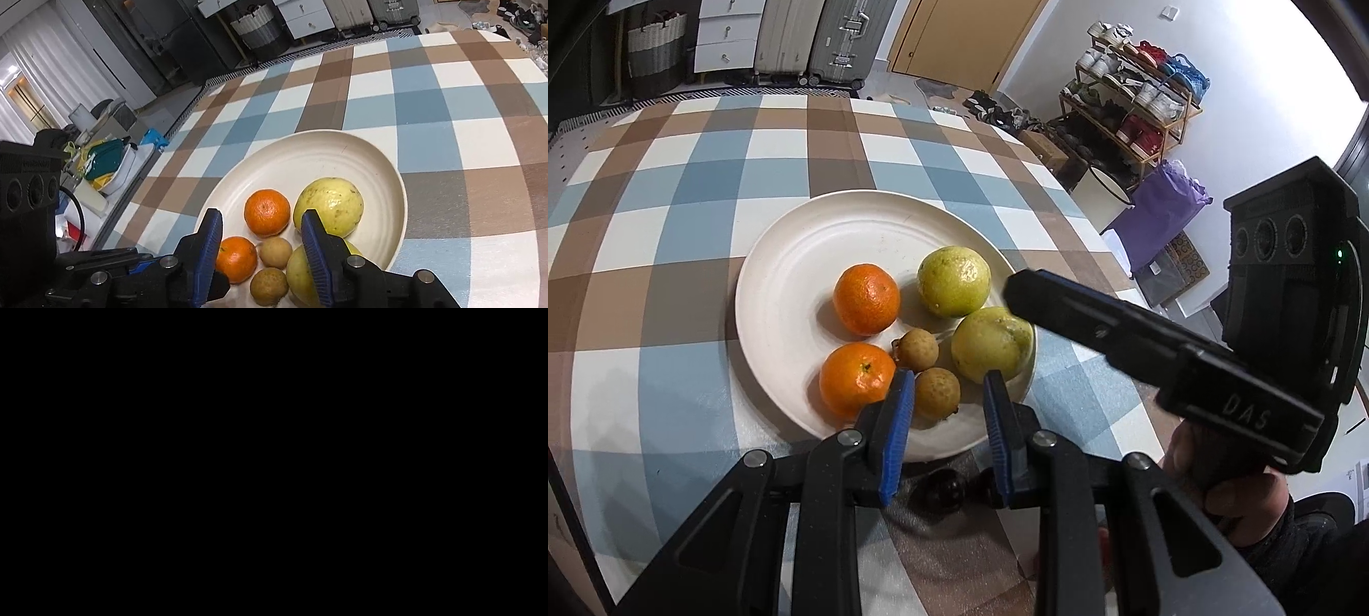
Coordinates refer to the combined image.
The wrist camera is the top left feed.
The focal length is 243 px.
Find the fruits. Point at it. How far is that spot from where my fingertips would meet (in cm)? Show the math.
Where the fingertips would meet: at (263, 223), depth ≈ 12.9 cm
Fruits: at (268, 211), depth ≈ 20.4 cm
Ahead = object depth − fingertip depth = 20.4 − 12.9 = 7.5 cm
Right of the fingertips ≈ 0.5 cm
Down from the fingertips ≈ 1.0 cm
Total distance = √(ahead² + right² + down²) = √(7.5² + 0.5² + 1.0²) = 7.6 cm
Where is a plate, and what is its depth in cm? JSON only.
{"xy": [329, 156], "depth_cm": 24.7}
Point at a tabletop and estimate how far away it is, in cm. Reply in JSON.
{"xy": [447, 121], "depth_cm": 20.3}
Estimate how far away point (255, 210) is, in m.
0.207
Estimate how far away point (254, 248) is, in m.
0.202
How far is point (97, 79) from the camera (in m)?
2.875
